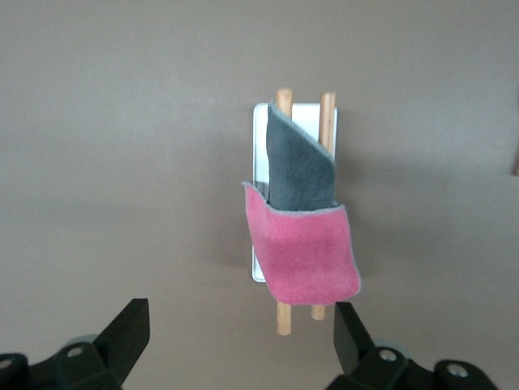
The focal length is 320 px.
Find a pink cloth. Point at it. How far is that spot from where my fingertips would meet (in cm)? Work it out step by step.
Where the fingertips would meet: at (242, 317), depth ~ 16.4 cm
Pink cloth: at (302, 247), depth ~ 31.0 cm
Forward = object depth - fingertip depth = 31.0 - 16.4 = 14.6 cm
Right of the fingertips ~ 5.0 cm
Down from the fingertips ~ -1.4 cm
Distance = sqrt(forward**2 + right**2 + down**2) = sqrt(14.6**2 + 5.0**2 + (-1.4)**2) = 15.5 cm
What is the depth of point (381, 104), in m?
0.406
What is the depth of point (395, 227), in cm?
43.4
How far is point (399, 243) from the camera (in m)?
0.437
